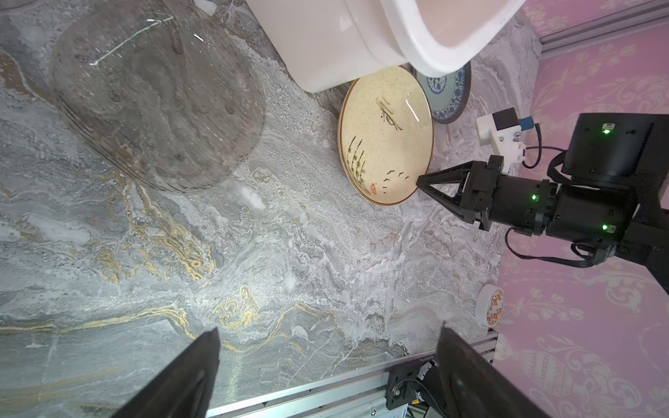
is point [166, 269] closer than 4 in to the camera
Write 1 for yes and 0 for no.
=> 0
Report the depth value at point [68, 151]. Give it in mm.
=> Approximately 189 mm.
